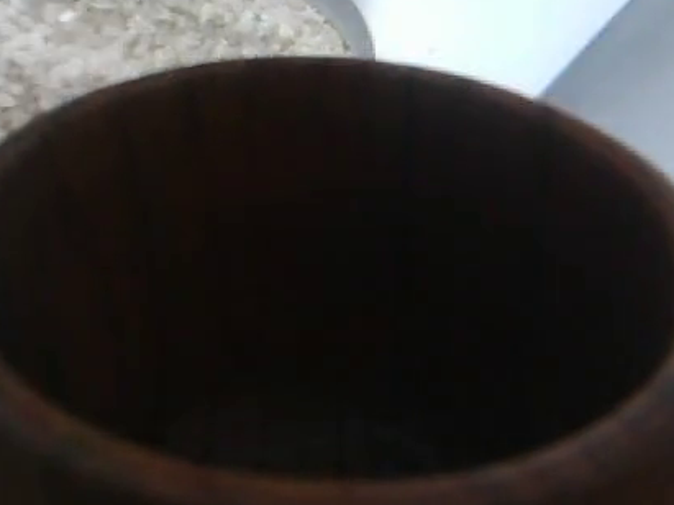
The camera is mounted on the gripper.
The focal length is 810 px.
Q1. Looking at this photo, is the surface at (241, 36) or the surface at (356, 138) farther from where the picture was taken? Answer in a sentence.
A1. The surface at (241, 36) is the farther one.

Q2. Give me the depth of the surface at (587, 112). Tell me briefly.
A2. 52.5 cm.

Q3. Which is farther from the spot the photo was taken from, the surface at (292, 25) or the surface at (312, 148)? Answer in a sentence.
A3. The more distant is the surface at (292, 25).

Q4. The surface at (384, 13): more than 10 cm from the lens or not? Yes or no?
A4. yes

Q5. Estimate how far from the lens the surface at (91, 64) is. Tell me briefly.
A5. 17.3 cm from the camera.

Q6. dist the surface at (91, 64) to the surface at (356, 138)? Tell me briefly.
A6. About 9.0 cm.

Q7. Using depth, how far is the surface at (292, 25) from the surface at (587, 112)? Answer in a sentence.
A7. It's about 35.8 cm.

